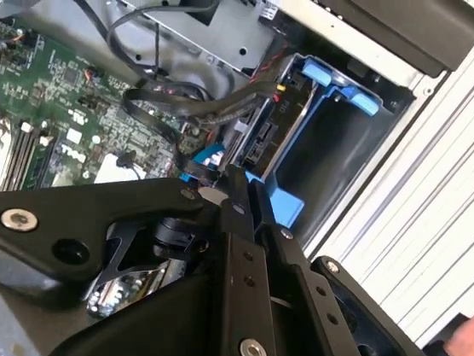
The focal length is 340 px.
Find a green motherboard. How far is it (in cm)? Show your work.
Location: (64, 100)
Edge pixels: (19, 167), (83, 59)
Apparent size = √((83 − 19)² + (167 − 59)²) = 126 px
Physical size ≈ 12.6 cm
Distance from the camera = focal length × physical size ÷ apparent size = 340 × 12.6 ÷ 126 = 34.0 cm
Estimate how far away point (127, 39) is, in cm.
32.2
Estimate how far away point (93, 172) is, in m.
0.36
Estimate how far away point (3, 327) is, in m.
0.06
